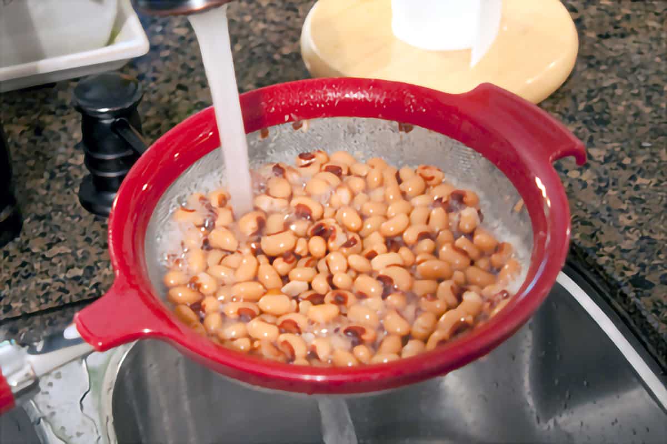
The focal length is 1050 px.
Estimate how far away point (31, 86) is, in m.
0.643
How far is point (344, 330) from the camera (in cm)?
48.5
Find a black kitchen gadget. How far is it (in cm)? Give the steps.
Pixel: (108, 136)
Endpoints: (101, 214), (112, 72)
Size in the image = sqrt((112 - 101)^2 + (214 - 72)^2) = 142 px
Real size: about 7.4 cm
Distance = focal length * real size / size in the image = 1050 * 7.4 / 142 = 54.7 cm
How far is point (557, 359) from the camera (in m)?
0.570
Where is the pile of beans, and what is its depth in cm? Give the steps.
Pixel: (337, 262)
Endpoints: (164, 276), (513, 260)
Size in the image = sqrt((513 - 164)^2 + (276 - 260)^2) = 349 px
Real size: about 17.0 cm
Distance = focal length * real size / size in the image = 1050 * 17.0 / 349 = 51.1 cm
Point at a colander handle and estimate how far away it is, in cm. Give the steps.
Pixel: (523, 123)
Endpoints: (466, 92), (586, 157)
Size in the image = sqrt((586 - 466)^2 + (157 - 92)^2) = 136 px
Real size: about 6.4 cm
Distance = focal length * real size / size in the image = 1050 * 6.4 / 136 = 49.4 cm
